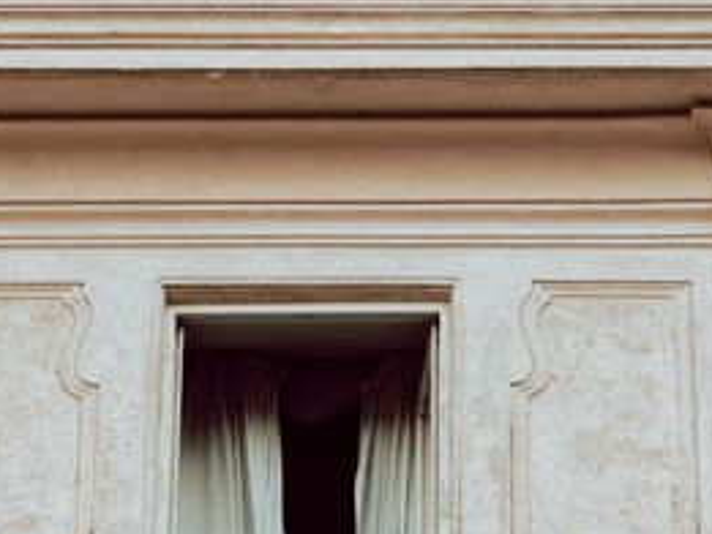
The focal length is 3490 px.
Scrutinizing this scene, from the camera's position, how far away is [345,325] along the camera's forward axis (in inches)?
541

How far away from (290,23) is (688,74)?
61.7 inches

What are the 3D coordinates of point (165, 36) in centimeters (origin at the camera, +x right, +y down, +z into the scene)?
(-75, -90, 1367)

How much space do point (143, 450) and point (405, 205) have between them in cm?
146

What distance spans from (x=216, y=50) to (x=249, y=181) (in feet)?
1.78

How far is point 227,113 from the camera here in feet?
45.3

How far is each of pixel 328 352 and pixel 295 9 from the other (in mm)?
1409

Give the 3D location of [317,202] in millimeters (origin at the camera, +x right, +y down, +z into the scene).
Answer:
(-151, -253, 13756)

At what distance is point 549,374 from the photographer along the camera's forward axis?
44.1 feet

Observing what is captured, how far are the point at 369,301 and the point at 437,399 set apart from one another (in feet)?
1.66

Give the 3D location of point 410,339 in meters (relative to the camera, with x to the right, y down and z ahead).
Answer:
(0.22, 0.29, 13.83)

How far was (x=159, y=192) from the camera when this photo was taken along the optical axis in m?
13.8

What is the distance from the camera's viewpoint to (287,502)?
14256 millimetres

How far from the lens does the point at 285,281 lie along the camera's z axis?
13.6m

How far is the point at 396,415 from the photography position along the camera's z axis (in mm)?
13872

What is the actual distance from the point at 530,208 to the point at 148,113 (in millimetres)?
1557

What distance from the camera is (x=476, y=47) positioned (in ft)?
44.7

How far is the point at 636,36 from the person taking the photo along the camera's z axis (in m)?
13.6
